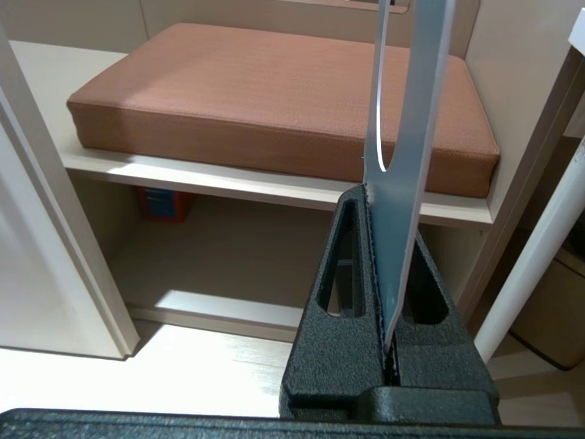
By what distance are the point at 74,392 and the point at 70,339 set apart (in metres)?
0.106

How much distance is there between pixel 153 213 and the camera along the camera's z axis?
107.9cm

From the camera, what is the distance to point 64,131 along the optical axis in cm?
74.3

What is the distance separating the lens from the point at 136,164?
2.216ft

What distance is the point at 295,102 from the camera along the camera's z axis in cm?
65.0

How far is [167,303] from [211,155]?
0.408 metres

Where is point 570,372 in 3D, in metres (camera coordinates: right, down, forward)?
(0.637, 0.352, 0.833)

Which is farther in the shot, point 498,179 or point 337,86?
point 337,86

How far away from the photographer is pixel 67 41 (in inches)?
42.11

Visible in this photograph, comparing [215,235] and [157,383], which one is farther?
[215,235]

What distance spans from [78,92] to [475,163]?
25.16 inches

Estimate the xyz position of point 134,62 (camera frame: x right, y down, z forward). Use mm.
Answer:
(-291, -291, 758)

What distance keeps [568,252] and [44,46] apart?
132.7 cm

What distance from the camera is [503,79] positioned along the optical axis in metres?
0.596

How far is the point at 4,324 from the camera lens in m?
0.830

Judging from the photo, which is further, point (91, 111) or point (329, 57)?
point (329, 57)

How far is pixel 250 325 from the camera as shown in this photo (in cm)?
88.4

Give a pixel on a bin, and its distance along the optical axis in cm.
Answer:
(579,298), 72.8 cm

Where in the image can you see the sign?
[412,110]
